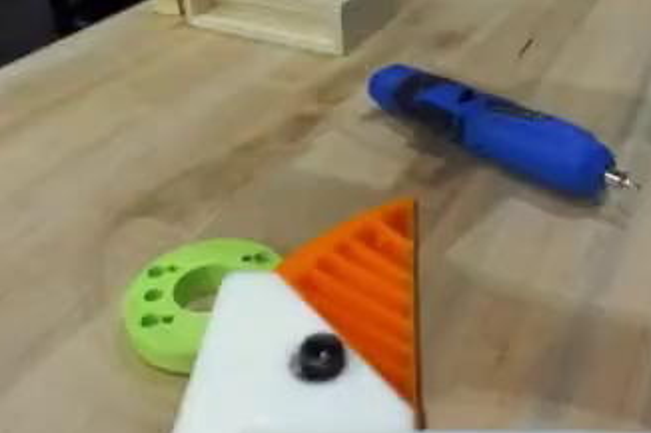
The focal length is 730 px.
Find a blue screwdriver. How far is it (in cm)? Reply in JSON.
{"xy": [536, 144], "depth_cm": 47.5}
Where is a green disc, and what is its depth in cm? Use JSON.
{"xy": [166, 306], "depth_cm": 37.4}
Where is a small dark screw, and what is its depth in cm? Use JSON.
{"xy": [318, 364], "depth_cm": 12.3}
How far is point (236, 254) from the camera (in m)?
0.408
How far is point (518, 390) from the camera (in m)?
0.354
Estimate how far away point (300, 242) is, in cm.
44.8
